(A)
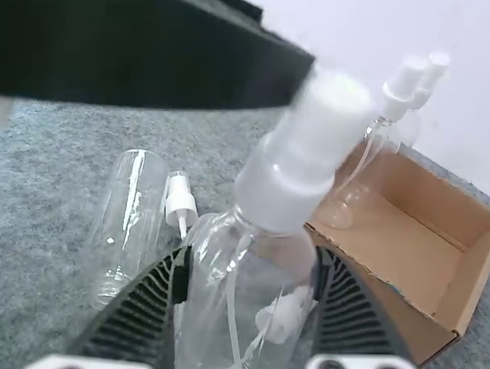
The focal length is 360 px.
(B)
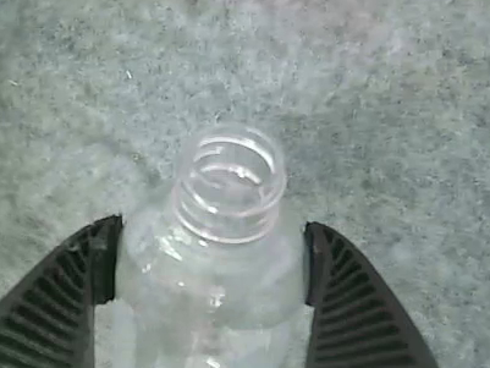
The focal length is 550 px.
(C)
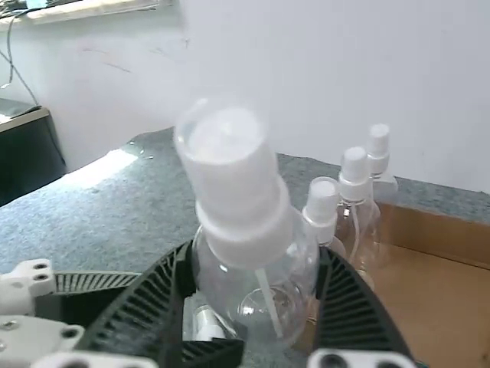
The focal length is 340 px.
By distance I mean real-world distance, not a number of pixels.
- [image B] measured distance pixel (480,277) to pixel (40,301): 168 mm.
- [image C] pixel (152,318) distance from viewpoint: 90 mm.
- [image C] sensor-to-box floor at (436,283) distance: 360 mm.
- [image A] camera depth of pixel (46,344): 191 mm.
